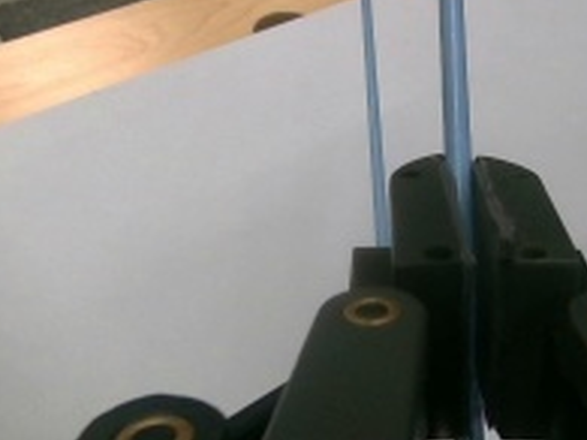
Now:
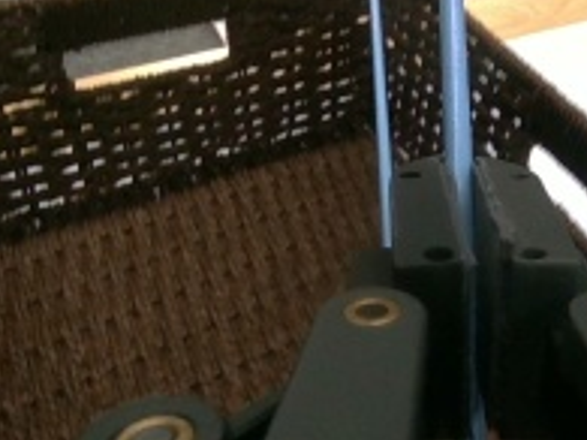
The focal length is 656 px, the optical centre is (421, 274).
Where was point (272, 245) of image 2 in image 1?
out of view
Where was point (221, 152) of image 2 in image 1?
out of view
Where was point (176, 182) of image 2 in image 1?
out of view
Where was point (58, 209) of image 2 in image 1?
out of view
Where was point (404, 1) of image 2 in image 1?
out of view
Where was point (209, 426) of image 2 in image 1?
on the gripper
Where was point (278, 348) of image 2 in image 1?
out of view
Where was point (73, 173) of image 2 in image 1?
out of view
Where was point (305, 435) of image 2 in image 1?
on the gripper
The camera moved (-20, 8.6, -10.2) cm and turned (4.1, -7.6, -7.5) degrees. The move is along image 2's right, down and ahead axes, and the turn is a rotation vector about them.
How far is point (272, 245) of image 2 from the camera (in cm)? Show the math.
Same point in image 1: out of view, so can't triangulate
Depth by eye ≈ 34.5 cm
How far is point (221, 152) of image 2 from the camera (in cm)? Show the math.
Same point in image 1: out of view, so can't triangulate
Depth by eye ≈ 37.9 cm
